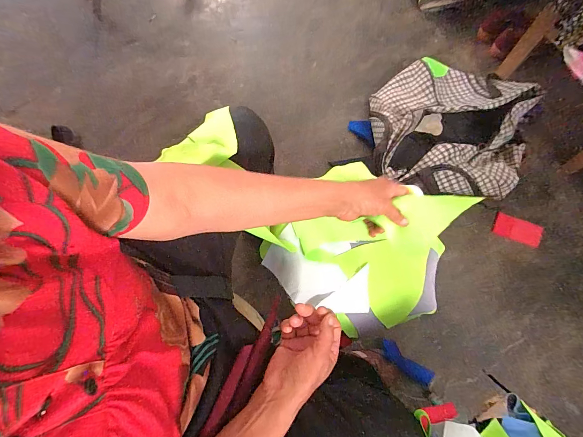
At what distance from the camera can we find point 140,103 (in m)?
1.10

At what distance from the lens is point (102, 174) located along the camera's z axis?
0.26 m

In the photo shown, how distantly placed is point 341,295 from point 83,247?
0.41 meters

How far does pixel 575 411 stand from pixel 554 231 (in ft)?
1.56

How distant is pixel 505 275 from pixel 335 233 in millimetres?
625

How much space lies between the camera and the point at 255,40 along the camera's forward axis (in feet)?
3.95

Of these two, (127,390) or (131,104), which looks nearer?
(127,390)

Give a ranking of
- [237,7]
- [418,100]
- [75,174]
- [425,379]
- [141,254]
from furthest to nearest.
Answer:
1. [237,7]
2. [418,100]
3. [425,379]
4. [141,254]
5. [75,174]

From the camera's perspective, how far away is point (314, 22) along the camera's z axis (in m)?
1.24

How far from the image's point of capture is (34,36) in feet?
4.08

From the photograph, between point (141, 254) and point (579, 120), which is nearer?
point (141, 254)

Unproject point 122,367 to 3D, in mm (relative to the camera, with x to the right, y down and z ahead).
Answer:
(-143, 127, 259)

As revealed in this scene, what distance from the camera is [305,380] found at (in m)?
0.35

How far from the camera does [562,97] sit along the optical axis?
2.907ft

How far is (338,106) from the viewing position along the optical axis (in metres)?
1.07

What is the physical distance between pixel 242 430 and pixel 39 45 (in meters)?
1.60

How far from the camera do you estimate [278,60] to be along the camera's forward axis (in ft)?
3.85

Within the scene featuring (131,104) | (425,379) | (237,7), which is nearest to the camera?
(425,379)

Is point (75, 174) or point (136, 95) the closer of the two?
point (75, 174)

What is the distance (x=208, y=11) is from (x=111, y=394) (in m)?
1.38

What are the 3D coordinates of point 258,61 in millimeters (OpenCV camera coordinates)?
(-129, -605, 1173)

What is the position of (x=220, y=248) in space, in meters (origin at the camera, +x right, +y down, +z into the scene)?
(-0.115, 0.048, 0.494)

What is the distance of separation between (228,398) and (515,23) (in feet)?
4.45
